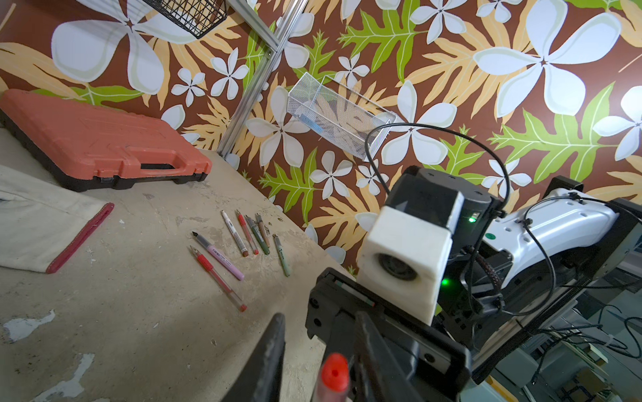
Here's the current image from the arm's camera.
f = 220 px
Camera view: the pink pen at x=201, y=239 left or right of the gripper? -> Left
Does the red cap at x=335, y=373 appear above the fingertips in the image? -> No
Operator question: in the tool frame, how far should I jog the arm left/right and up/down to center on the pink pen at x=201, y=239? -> Left: 21.2 centimetres, then down: 15.6 centimetres
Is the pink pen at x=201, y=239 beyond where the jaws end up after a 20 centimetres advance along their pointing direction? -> Yes
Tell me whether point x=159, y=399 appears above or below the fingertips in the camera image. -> Below
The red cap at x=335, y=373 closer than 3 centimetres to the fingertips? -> Yes
